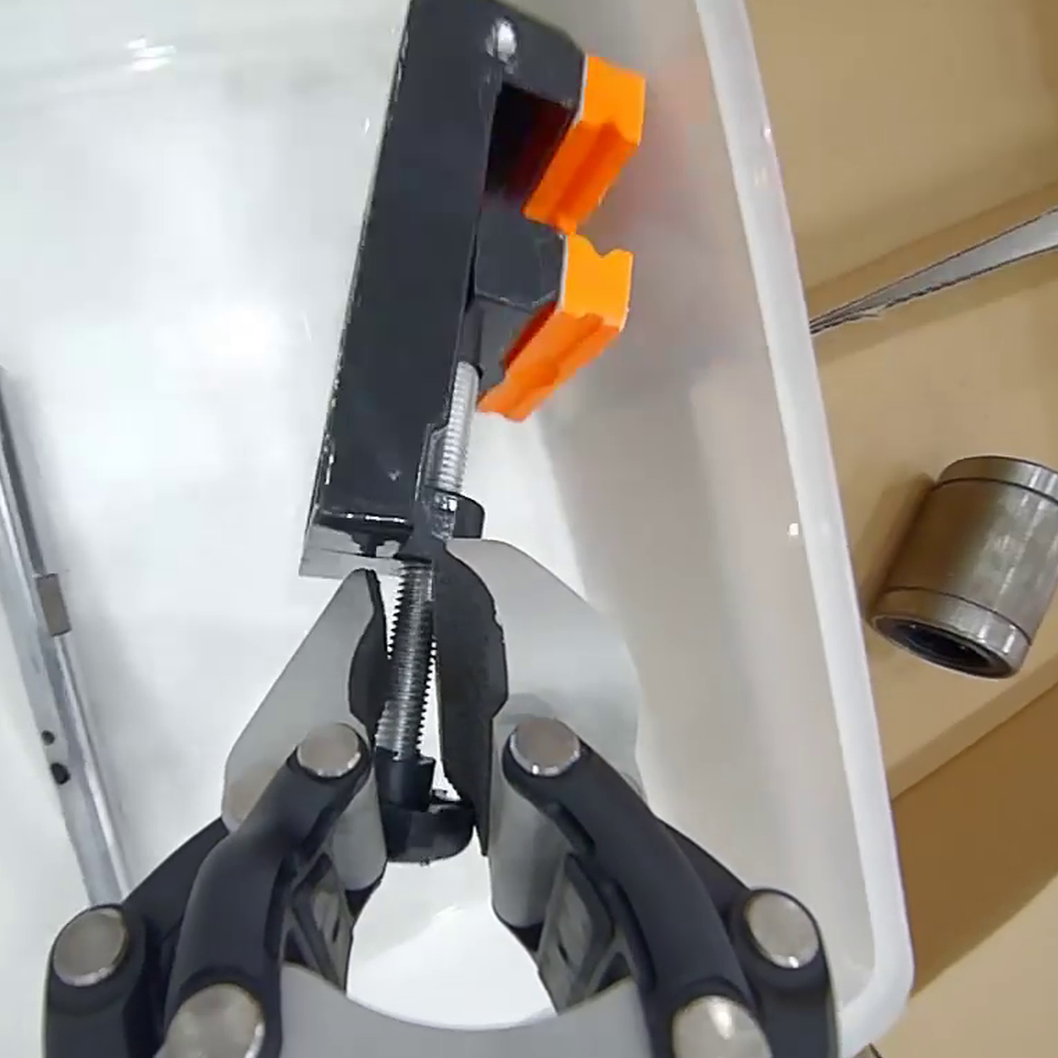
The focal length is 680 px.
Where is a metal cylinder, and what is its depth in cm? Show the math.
Position in the image: (975, 574)
Edge pixels: (935, 662), (1025, 461)
Size in the image = √((1025 − 935)² + (662 − 461)²) = 220 px
True size ≈ 8.2 cm
Distance = focal length × true size ÷ size in the image = 680 × 8.2 ÷ 220 = 25.3 cm
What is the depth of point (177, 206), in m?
0.173
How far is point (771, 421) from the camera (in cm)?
13.0
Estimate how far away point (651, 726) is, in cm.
23.0
